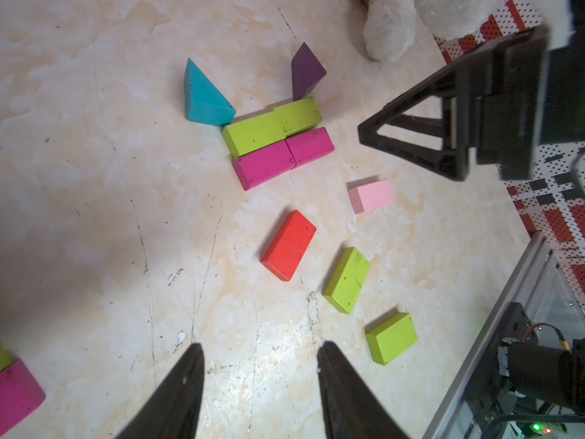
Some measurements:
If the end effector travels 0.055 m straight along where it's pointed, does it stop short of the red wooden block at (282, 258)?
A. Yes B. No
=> A
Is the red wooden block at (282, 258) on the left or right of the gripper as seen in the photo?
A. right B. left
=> A
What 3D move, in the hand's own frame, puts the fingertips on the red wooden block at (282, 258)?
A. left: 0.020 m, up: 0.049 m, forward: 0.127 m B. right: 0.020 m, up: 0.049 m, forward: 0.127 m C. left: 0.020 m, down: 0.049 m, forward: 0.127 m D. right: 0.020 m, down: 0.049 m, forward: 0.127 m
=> D
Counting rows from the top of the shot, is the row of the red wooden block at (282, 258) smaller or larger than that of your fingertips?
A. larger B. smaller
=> B
